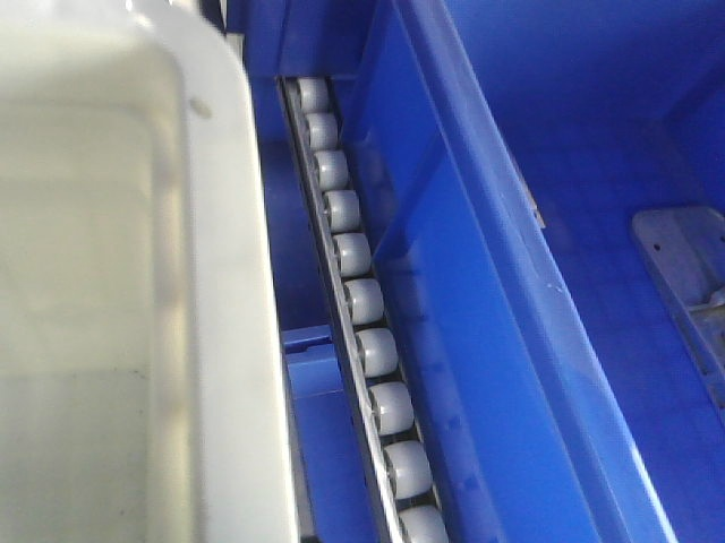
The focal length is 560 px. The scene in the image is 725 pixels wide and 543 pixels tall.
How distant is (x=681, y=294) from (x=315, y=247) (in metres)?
0.29

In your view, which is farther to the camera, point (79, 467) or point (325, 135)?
point (325, 135)

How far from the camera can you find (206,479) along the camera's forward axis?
0.10m

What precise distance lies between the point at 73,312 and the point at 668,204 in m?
0.47

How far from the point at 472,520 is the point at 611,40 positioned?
365 mm

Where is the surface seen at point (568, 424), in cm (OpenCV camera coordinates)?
(6.8, 5.7, 18.5)

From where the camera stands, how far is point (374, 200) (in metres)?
0.41

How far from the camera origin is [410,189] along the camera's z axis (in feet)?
1.08

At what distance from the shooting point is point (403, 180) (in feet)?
1.12

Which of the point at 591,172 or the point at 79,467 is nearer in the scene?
the point at 79,467

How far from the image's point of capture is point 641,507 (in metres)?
0.17

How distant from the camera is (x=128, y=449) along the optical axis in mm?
295

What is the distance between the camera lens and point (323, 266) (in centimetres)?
41.3

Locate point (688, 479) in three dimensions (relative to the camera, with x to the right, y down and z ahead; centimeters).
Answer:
(22.2, 15.4, 38.4)

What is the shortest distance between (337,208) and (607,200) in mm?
240

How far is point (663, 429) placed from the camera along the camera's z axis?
0.40m

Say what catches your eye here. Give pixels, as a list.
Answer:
- blue bin wall [476, 294]
